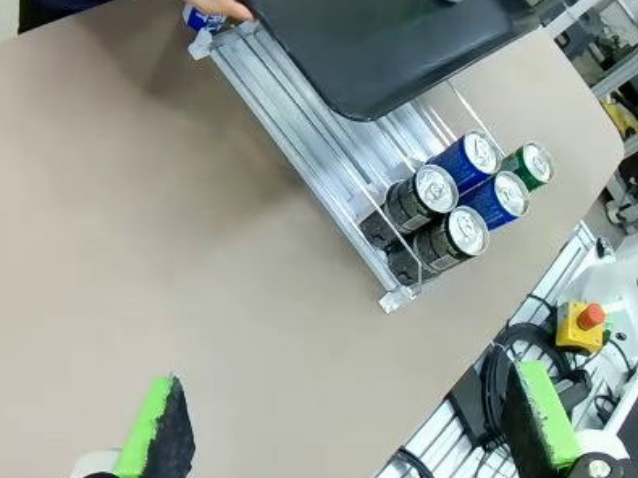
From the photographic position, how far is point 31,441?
43.7cm

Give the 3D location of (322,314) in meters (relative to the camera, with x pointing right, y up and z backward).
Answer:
(0.004, -0.079, -0.609)

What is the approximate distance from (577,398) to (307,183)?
23.53 inches

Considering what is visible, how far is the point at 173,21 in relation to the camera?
0.647 m

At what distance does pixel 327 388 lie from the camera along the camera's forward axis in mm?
583

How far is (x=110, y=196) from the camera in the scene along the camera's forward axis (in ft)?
1.785

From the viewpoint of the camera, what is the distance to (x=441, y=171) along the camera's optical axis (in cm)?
58.0

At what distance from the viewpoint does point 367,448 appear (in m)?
0.581

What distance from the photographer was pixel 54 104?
54.6 centimetres

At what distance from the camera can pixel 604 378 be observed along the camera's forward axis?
993 mm

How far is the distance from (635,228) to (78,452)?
2.716 meters

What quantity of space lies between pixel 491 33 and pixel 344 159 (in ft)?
0.768

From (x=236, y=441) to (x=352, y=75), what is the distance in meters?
0.353

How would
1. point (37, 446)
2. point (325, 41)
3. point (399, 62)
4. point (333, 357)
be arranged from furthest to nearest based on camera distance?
point (333, 357) → point (399, 62) → point (325, 41) → point (37, 446)

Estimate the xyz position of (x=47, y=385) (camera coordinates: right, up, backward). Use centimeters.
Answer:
(-23.4, -12.9, -46.1)

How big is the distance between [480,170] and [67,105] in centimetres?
43.2

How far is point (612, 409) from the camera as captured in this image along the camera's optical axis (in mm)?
970

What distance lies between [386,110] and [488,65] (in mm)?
488

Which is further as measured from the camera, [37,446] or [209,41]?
[209,41]

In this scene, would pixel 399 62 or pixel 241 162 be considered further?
pixel 241 162

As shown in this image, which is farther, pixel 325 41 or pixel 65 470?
pixel 325 41

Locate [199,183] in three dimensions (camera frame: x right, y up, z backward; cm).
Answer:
(-12.3, 5.7, -59.5)

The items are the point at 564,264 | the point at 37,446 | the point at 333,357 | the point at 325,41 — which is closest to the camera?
the point at 37,446
